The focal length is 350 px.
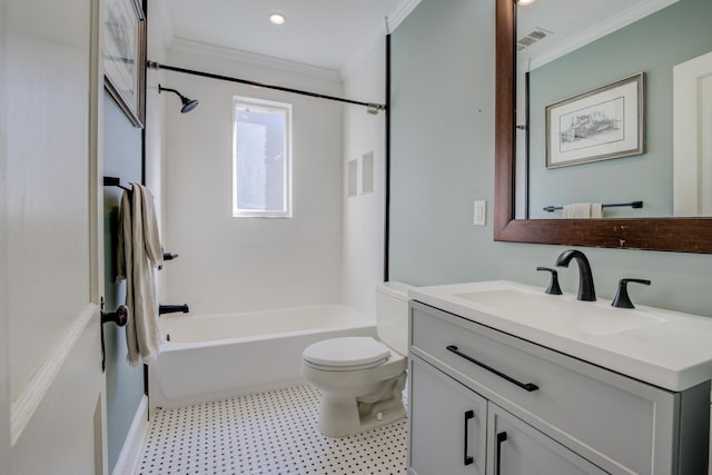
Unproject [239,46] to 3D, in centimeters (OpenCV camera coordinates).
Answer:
(-92, -151, 277)

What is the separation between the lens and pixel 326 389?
172 centimetres

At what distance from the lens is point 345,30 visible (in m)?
2.54

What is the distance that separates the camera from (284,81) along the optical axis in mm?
3053

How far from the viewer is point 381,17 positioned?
7.79 feet

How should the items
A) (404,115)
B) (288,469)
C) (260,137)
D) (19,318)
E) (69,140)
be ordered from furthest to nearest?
(260,137) → (404,115) → (288,469) → (69,140) → (19,318)

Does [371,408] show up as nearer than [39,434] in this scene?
No

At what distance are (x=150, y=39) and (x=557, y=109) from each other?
2224 millimetres

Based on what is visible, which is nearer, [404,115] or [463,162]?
[463,162]

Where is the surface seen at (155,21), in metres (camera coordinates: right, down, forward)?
(-1.27, -1.36, 2.21)

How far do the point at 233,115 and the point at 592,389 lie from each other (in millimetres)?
2958

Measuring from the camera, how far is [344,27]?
249cm

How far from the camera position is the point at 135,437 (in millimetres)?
1577

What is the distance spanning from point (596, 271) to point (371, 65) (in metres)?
2.22

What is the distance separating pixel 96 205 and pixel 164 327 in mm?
2169

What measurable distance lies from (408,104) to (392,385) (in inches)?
67.9

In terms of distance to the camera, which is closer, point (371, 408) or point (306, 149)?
point (371, 408)

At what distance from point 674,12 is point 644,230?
632 millimetres

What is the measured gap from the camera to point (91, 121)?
0.67 m

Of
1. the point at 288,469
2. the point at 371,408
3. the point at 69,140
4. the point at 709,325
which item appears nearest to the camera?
the point at 69,140

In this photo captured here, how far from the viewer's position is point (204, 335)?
278 cm

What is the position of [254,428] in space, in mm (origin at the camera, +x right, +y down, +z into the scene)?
(-536, 1007, 1848)

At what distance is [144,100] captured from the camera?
5.69ft
